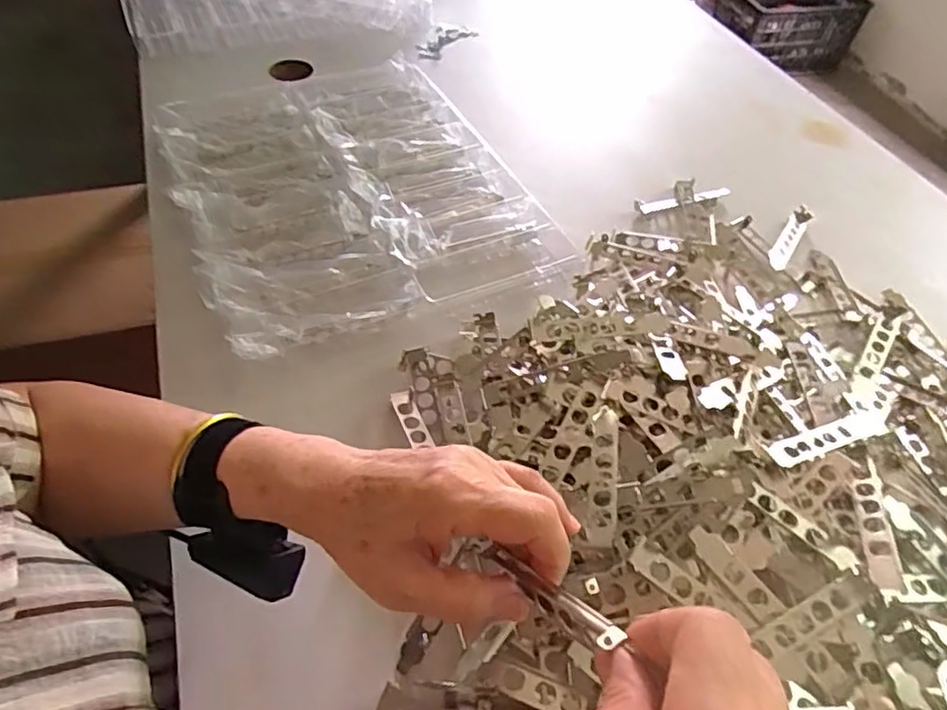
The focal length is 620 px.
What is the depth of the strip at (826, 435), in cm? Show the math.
Endpoints: (772, 458), (884, 418)
True size ≈ 9.1 cm
Size in pixels = √((884 − 772)² + (458 − 418)²) = 119 px
Distance from the camera = focal length × true size / size in pixels = 620 × 9.1 / 119 = 47.4 cm
